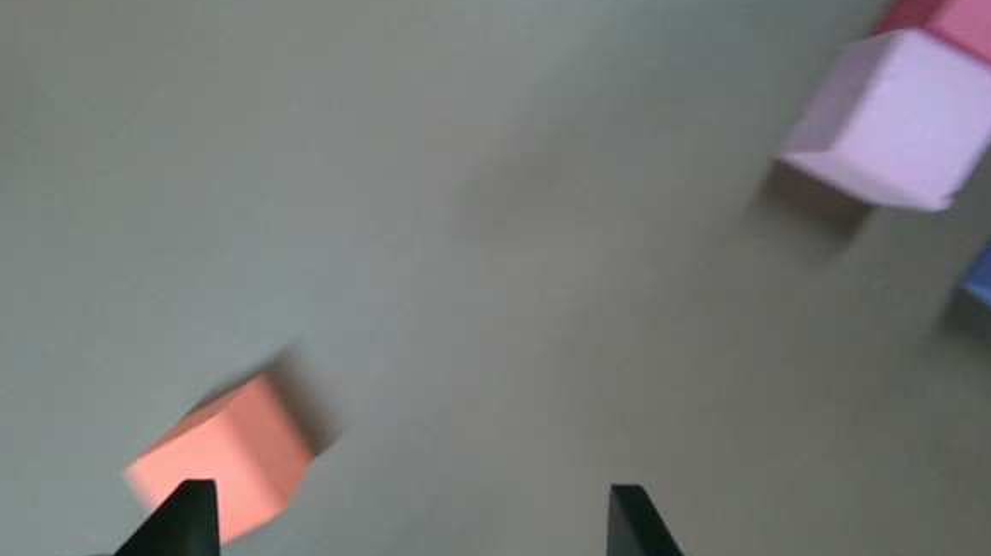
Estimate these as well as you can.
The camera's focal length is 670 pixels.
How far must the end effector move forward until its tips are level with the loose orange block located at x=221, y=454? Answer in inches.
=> Around 6.8 in forward.
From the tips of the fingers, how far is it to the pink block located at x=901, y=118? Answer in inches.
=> I estimate 11.2 in.
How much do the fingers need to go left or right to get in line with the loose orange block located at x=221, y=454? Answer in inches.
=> Close to 4.4 in left.
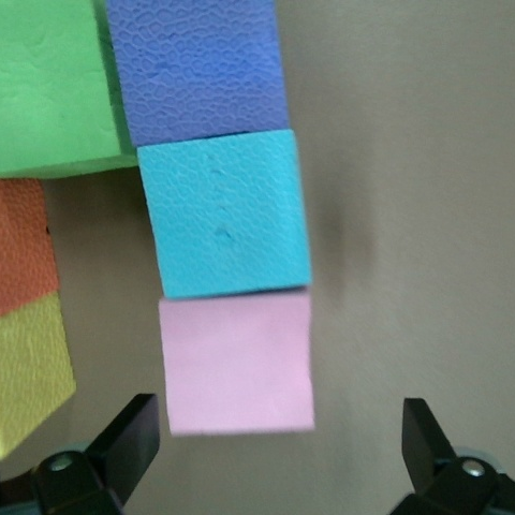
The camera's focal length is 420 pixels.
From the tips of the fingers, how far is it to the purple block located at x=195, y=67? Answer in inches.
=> I estimate 5.4 in.
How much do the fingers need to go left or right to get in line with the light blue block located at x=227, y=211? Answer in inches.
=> Close to 0.8 in left.
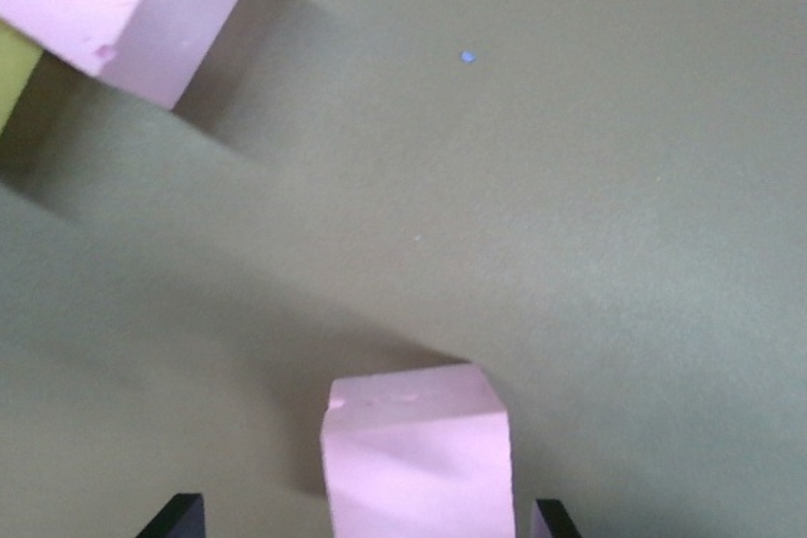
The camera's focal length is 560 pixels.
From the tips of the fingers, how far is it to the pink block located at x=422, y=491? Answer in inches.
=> I estimate 1.1 in.
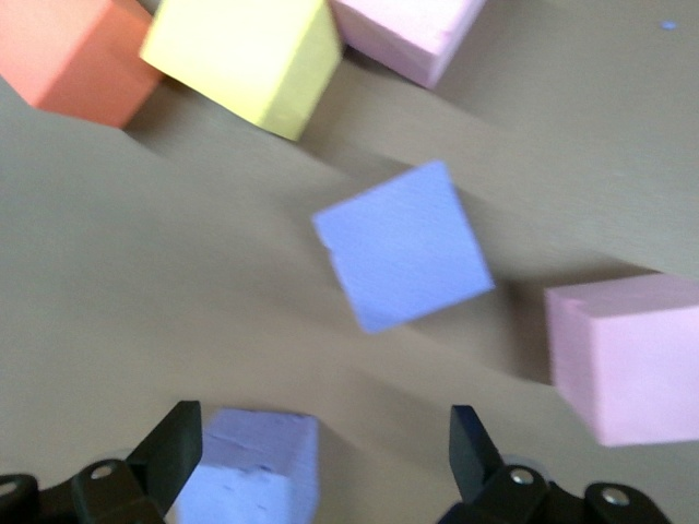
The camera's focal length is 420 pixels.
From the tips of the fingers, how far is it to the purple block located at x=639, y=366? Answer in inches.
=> I estimate 5.2 in.
